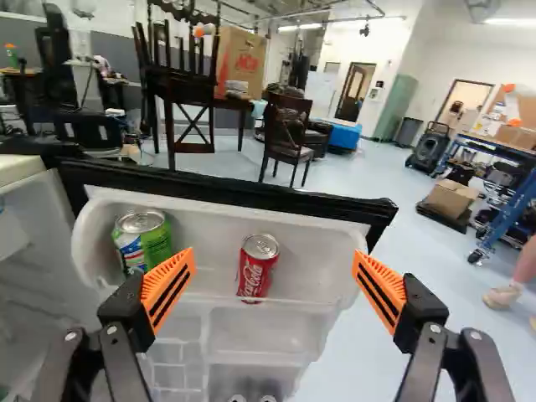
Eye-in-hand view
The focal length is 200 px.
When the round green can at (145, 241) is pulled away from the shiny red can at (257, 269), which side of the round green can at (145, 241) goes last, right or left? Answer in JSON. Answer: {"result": "right"}
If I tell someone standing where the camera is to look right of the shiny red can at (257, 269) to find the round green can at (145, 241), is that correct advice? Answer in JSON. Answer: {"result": "no"}
